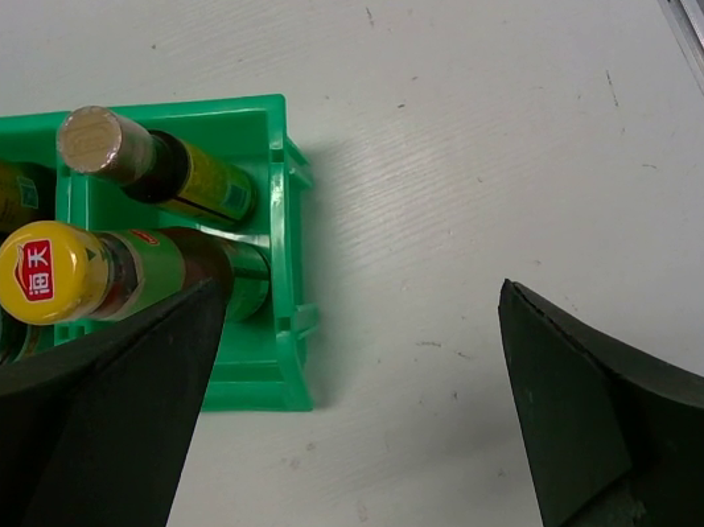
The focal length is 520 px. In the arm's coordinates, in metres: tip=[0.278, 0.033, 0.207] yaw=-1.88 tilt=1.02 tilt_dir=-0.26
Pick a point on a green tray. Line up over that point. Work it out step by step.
Green tray: pixel (256, 374)
Spot straight below the gripper: (398, 299)
Gap right in the image ~ -0.085 m
Gap up in the image ~ -0.046 m
Image right, in the arm's axes = (cos(yaw), sin(yaw)) = (cos(-1.88), sin(-1.88)) = (-0.304, -0.953)
Image up, in the arm's axes = (-sin(yaw), cos(yaw)) = (0.953, -0.304)
Move = gap right * image right + gap up * image up = -0.085 * (-0.304, -0.953) + (-0.046) * (0.953, -0.304) = (-0.018, 0.095) m
Goal = tip + move = (0.278, 0.033) + (-0.018, 0.095) = (0.260, 0.128) m
Length of the move = sqrt((-0.018)**2 + 0.095**2) = 0.097 m
Lined up before moving (within 0.02 m)? 0.097 >= 0.02, so no
